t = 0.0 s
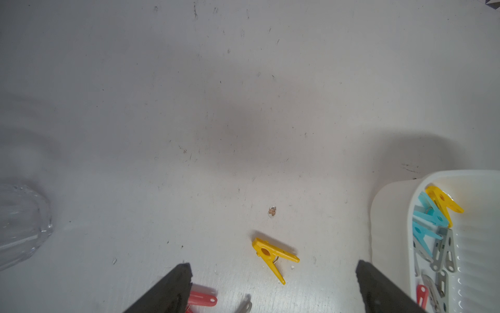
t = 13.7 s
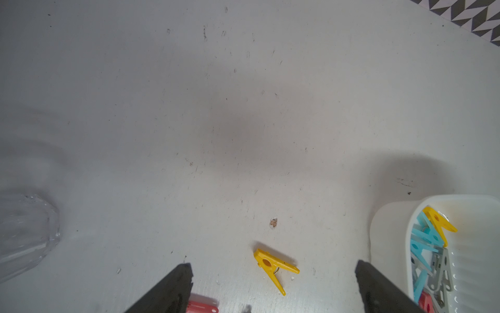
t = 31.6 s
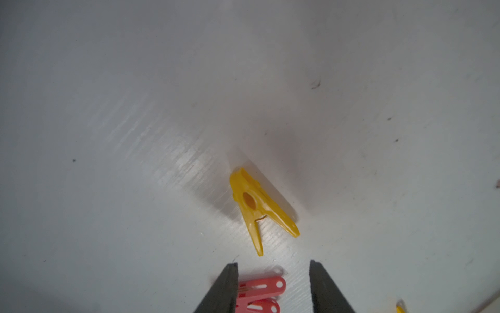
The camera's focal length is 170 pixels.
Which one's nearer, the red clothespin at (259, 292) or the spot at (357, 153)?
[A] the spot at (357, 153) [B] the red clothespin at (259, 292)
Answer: A
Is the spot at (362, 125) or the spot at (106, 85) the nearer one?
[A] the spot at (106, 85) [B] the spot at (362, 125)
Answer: A
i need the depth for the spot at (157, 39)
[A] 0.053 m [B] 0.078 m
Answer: B
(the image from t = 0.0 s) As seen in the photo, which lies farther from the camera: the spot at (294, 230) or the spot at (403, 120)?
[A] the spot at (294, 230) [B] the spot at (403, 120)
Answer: B
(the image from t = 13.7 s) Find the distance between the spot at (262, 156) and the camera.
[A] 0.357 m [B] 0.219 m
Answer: B
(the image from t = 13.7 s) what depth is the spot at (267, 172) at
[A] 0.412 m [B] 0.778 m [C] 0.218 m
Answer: C
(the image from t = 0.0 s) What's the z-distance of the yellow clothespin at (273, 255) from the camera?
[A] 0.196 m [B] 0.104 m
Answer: A
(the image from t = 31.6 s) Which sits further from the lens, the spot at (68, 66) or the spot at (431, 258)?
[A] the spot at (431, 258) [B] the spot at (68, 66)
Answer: A
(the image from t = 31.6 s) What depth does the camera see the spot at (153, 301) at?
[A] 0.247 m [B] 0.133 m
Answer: B
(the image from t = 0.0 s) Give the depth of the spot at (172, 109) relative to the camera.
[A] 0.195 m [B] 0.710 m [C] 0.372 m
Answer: A
